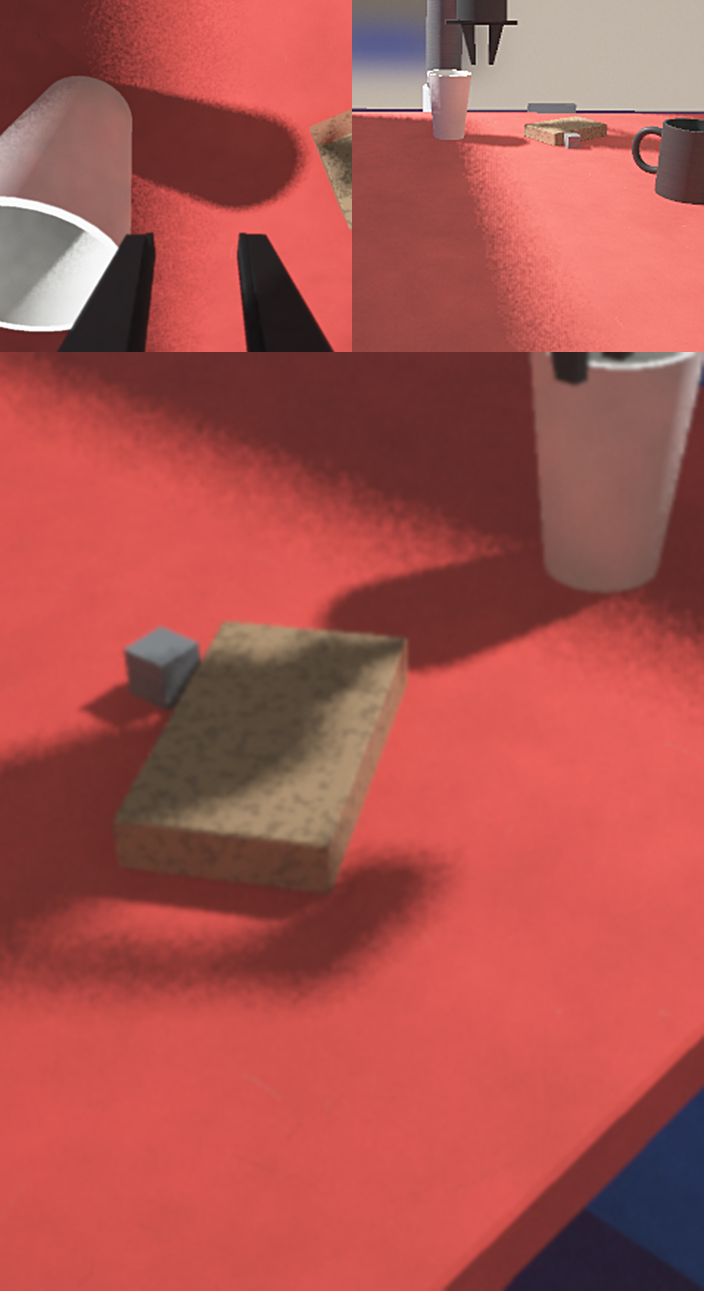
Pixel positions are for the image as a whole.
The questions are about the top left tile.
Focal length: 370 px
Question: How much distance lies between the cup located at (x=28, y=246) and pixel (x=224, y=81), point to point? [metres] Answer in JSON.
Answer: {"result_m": 0.118}

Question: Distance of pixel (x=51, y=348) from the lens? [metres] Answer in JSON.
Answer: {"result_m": 0.351}

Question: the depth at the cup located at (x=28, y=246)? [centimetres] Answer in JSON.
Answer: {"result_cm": 16.1}

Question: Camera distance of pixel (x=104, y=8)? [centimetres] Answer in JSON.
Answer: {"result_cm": 16.5}

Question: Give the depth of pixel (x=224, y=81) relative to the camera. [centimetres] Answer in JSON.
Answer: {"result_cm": 18.5}

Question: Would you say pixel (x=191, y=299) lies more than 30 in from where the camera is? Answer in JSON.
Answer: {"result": false}

